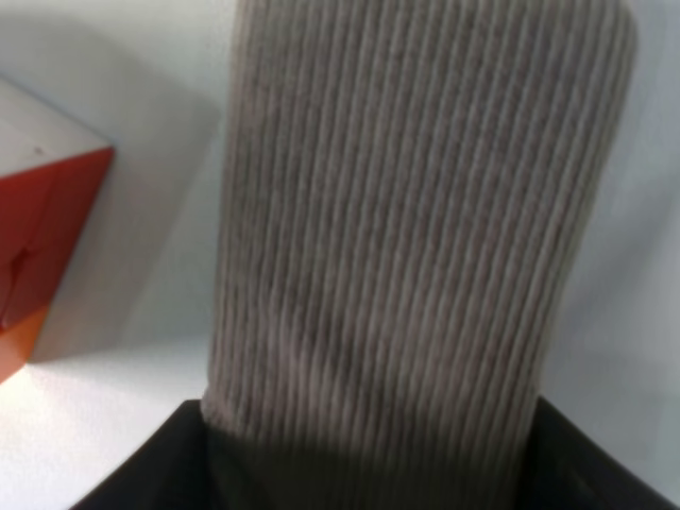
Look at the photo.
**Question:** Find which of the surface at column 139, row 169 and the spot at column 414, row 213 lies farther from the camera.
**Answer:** the surface at column 139, row 169

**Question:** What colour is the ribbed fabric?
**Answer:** The ribbed fabric is greyish brown.

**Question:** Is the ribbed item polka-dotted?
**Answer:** No, it has lengthwise ribs.

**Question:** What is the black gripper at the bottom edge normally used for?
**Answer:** Grasping and holding objects.

